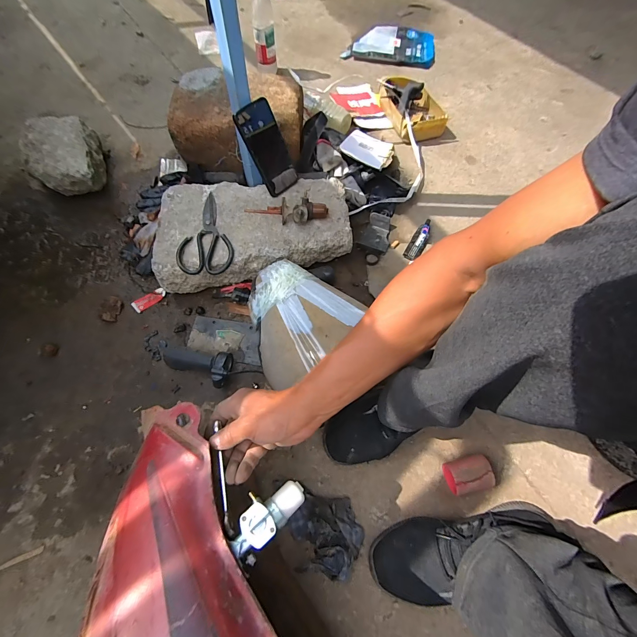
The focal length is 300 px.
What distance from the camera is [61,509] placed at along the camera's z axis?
1.660 feet

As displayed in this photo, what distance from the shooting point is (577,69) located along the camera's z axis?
111.0 centimetres

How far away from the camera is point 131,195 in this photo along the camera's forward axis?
31.07 inches

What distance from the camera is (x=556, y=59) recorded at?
1.156 m

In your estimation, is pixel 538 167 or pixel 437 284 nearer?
pixel 437 284

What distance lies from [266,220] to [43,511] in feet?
2.154

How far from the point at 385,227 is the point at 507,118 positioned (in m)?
0.668

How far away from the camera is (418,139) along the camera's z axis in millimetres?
938

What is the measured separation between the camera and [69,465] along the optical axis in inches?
21.04

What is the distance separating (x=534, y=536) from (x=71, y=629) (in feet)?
2.180

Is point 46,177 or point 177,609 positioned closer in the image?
point 177,609

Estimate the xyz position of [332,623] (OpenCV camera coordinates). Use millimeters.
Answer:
(22, 463, 457)

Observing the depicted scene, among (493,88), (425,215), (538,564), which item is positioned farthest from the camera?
(493,88)

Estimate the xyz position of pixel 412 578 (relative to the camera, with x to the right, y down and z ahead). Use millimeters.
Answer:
(138, 384, 446)

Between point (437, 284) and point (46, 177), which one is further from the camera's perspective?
point (46, 177)

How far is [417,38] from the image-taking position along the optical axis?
1.201 m

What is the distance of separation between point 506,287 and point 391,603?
0.534m

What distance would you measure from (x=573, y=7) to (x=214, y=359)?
2.069 metres

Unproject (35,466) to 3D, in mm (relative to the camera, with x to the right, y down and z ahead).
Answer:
(-496, 260, 528)

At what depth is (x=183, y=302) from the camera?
0.679m

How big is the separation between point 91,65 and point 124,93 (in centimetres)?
17.2

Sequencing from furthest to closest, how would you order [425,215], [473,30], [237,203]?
[473,30]
[425,215]
[237,203]

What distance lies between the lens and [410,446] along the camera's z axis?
0.567 meters
